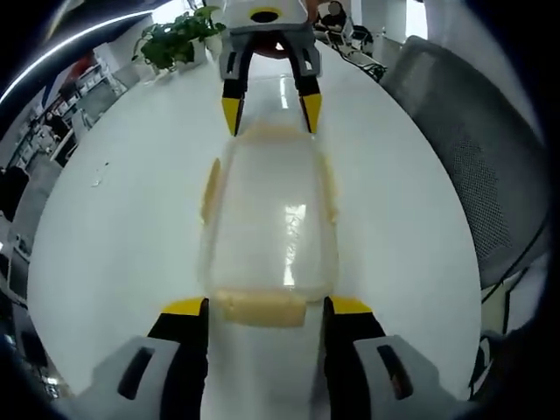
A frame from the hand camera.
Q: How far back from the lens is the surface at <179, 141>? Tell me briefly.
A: The camera is 9.7 in from the surface at <179, 141>.
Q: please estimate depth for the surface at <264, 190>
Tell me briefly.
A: The depth is 6.9 in.
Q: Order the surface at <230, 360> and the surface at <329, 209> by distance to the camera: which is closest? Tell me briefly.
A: I'd say the surface at <230, 360>.
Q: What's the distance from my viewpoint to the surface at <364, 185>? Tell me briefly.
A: Close to 6.6 in.
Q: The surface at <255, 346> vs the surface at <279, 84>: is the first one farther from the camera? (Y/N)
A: N
